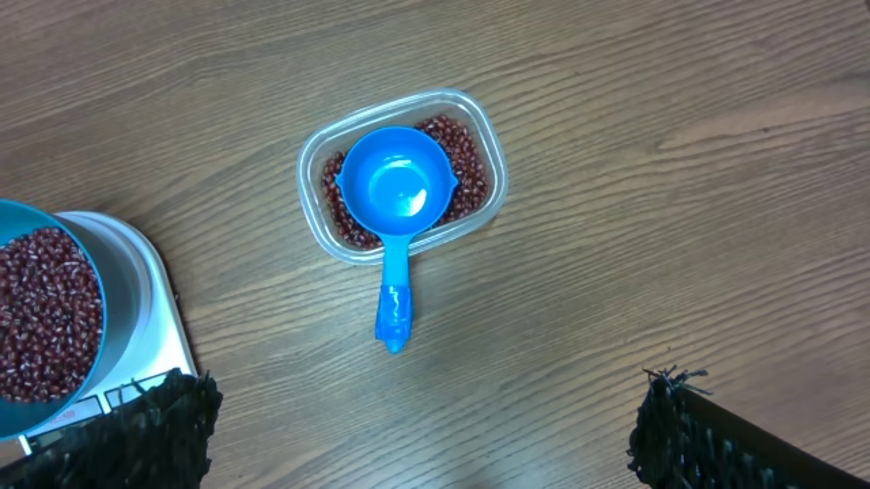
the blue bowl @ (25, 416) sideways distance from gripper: 29.7 cm to the left
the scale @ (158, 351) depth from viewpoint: 37.9 cm
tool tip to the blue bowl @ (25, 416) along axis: 16.4 cm
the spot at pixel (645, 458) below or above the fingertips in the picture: below
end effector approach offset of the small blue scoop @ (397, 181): 29.5 cm
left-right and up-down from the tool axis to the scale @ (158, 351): 23.8 cm to the left, then 17.2 cm down
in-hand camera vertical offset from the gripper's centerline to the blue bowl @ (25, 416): 17.6 cm down
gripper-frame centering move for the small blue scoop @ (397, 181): 3.1 cm to the left, then 3.8 cm down
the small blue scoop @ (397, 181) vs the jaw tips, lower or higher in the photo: higher
